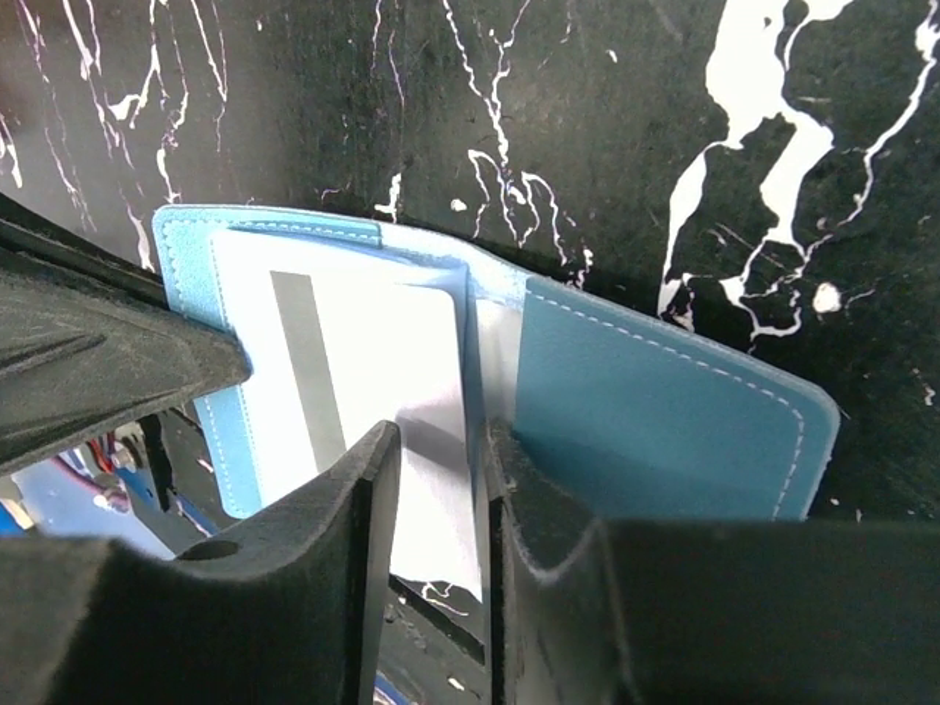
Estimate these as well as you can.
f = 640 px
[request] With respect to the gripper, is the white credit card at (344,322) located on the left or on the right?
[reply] left
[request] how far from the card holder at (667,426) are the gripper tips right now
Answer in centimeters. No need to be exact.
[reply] roughly 6 cm
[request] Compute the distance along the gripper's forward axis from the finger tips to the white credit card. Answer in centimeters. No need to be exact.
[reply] roughly 2 cm
